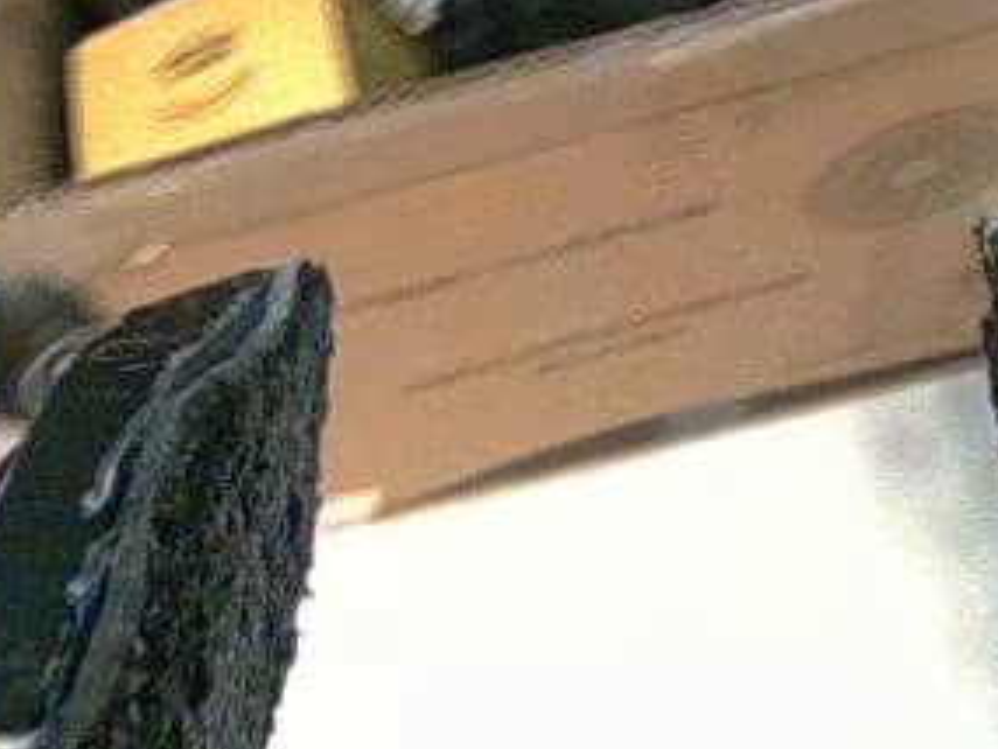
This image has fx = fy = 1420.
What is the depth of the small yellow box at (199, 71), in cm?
48.1
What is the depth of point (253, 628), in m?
0.09
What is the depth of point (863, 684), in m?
0.67
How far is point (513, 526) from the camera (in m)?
0.73
